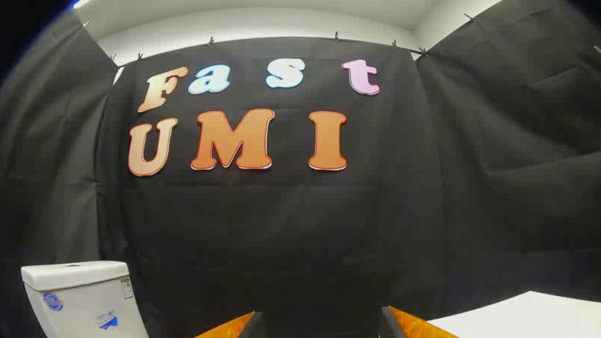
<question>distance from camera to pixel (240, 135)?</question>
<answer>1231 millimetres</answer>
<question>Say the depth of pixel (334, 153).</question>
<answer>1209 millimetres</answer>
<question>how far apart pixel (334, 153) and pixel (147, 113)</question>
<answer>1204 millimetres</answer>
